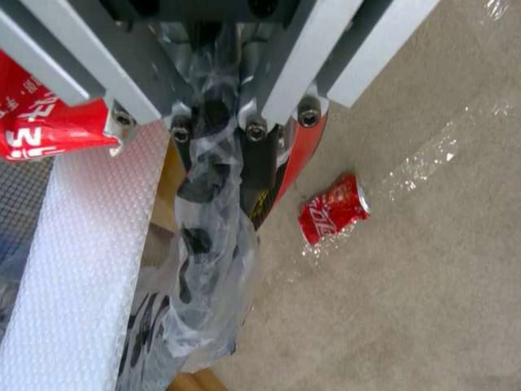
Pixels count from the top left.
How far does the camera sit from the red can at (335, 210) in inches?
18.5 in
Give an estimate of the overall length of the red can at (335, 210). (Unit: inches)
4.7 in
